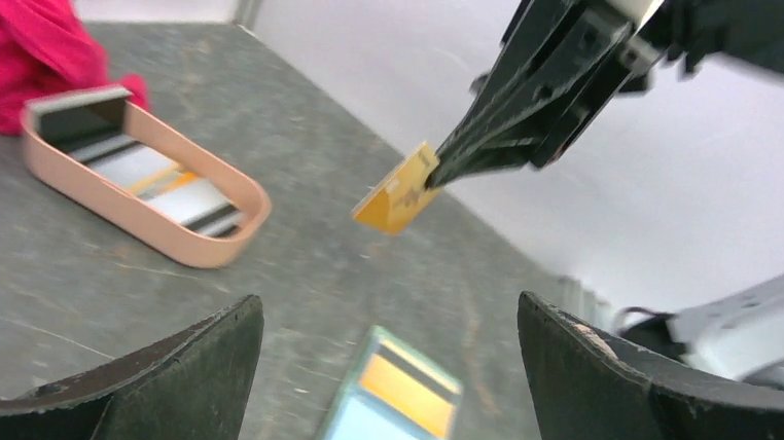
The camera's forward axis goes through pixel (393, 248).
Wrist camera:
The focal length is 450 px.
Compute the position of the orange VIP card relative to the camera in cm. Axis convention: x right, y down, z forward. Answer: 0.0, -2.5, 24.2
